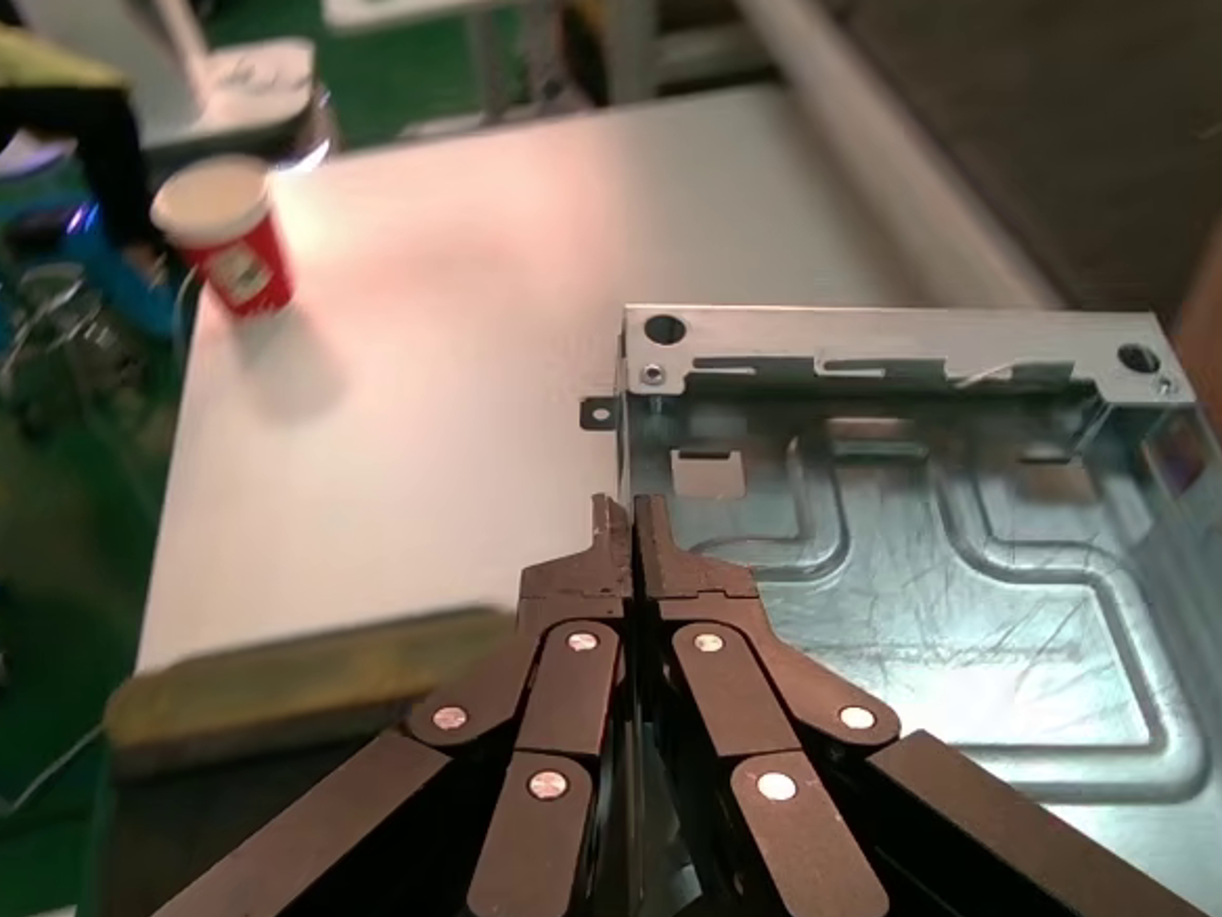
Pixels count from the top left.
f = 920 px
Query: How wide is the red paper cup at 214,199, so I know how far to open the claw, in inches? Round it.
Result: Roughly 3 in
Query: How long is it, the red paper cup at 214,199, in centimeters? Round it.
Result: Roughly 12 cm
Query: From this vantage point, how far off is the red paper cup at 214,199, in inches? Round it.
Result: Roughly 28 in
